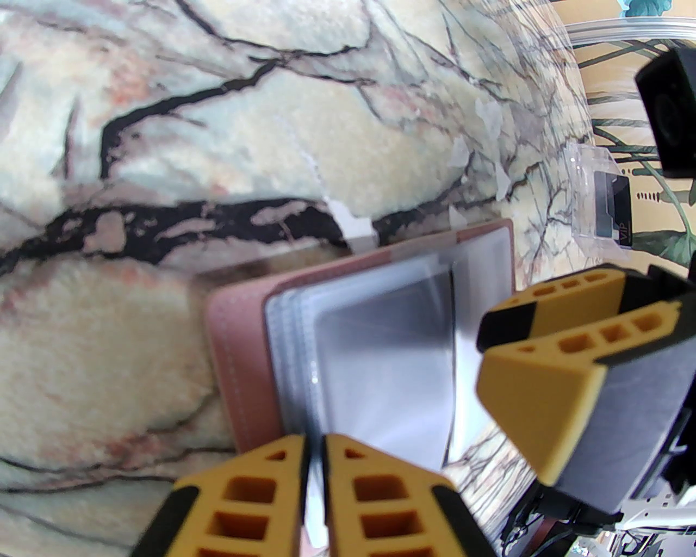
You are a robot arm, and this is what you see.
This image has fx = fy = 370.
Work out how far left or right the card holder seen at (232,349) is from the claw. I need it in cm.
=> Left 1.5 cm
tcp to the card holder seen at (232,349) along the approach axis, how far
I need it in cm.
=> 0.6 cm
